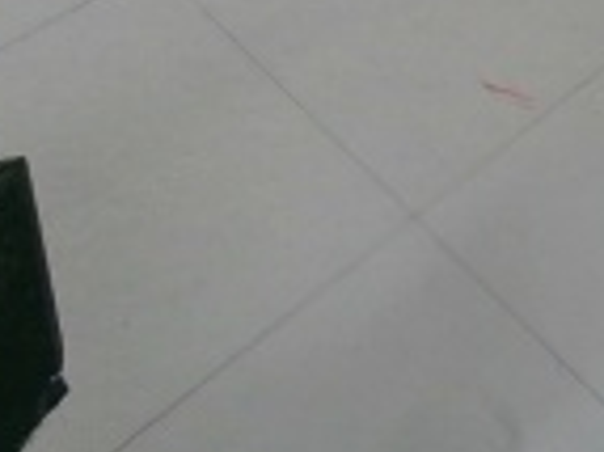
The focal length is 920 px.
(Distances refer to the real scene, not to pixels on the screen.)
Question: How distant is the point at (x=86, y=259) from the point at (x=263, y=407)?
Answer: 0.048 metres

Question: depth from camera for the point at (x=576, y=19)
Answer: 0.227 metres

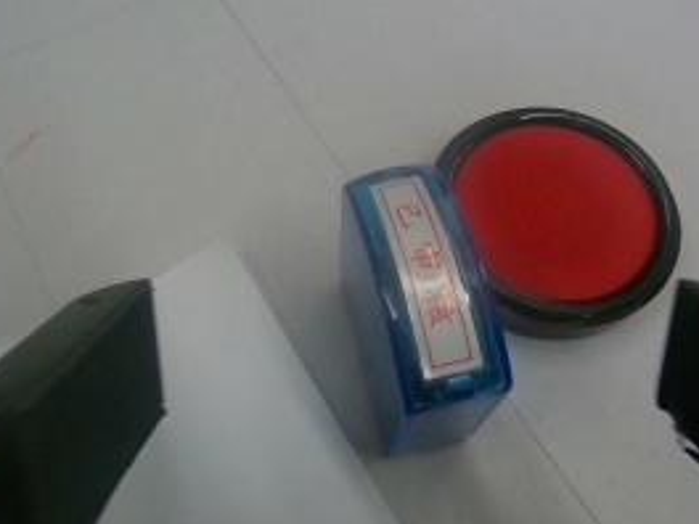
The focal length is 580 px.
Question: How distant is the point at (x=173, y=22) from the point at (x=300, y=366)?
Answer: 0.134 metres

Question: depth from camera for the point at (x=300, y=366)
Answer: 0.150 metres

